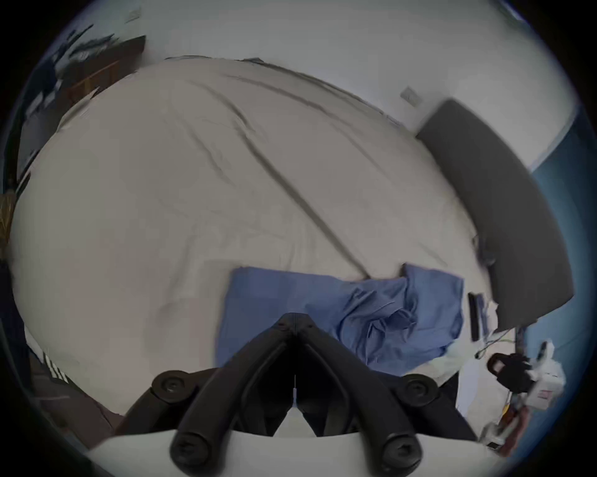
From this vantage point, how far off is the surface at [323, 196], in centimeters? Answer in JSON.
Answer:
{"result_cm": 28.8}
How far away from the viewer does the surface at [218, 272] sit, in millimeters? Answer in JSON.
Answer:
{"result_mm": 182}
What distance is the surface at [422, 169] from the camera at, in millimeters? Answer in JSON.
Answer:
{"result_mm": 587}
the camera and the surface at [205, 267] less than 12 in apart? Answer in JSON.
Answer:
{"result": true}
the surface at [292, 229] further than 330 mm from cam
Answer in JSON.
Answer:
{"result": false}
